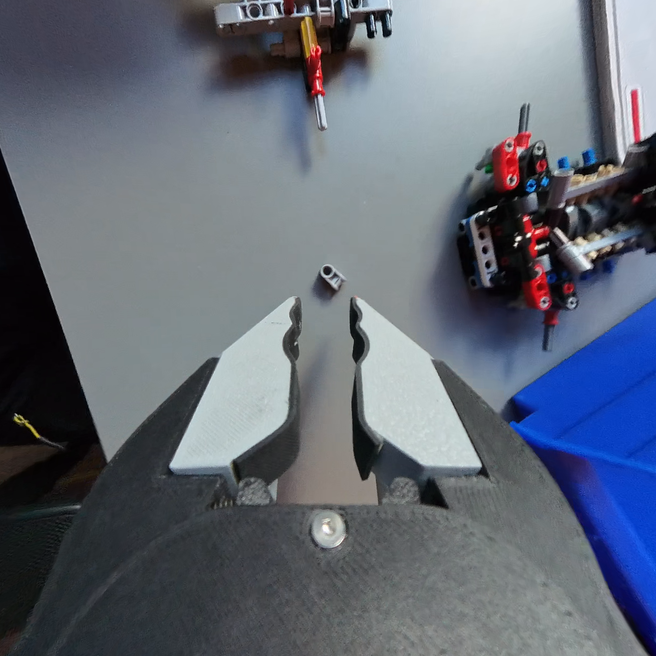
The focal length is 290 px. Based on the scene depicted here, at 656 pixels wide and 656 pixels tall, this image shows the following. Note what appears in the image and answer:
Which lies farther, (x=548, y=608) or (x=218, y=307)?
(x=218, y=307)

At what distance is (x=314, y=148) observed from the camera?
0.162m

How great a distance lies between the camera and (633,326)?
0.174 meters

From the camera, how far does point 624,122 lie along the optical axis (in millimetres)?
168

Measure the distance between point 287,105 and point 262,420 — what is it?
168 mm

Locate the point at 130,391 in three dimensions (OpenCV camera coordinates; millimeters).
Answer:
(-116, 37, 169)

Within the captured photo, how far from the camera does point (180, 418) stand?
7.4 centimetres

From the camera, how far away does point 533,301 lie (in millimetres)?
155

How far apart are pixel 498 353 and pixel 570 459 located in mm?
68

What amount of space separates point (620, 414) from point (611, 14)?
21.2cm

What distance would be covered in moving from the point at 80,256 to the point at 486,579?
0.695 feet

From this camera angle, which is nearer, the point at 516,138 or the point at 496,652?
the point at 496,652

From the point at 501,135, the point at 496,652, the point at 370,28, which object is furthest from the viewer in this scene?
the point at 501,135

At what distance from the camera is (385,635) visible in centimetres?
3.9

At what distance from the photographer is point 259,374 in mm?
88

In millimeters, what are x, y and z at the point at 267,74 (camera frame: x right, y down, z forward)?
(-33, -136, 156)

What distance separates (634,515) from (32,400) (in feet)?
1.561

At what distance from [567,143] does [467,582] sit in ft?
0.749

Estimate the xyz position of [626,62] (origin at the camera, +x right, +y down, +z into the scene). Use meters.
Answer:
(0.166, -0.148, 0.164)

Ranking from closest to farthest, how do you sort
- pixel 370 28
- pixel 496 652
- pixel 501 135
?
pixel 496 652 < pixel 370 28 < pixel 501 135

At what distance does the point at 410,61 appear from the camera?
0.528 feet

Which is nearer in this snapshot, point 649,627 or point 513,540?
point 513,540

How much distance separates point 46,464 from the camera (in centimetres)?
36.3
